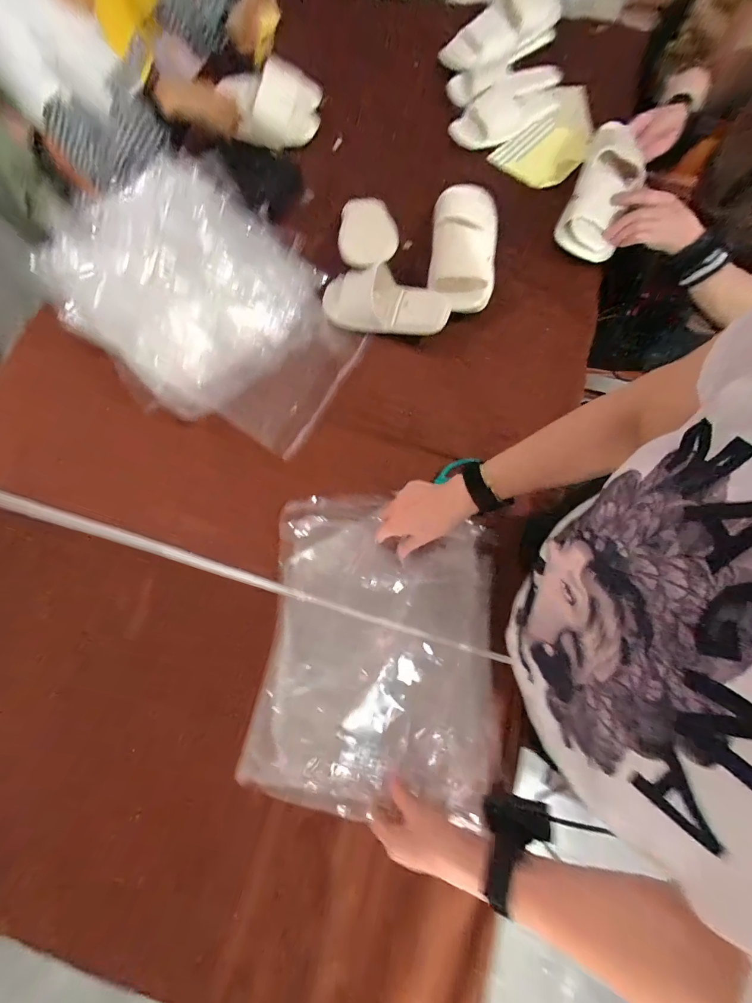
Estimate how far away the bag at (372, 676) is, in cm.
52.2
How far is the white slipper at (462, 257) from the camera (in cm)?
68.9
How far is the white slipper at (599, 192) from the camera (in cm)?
69.6
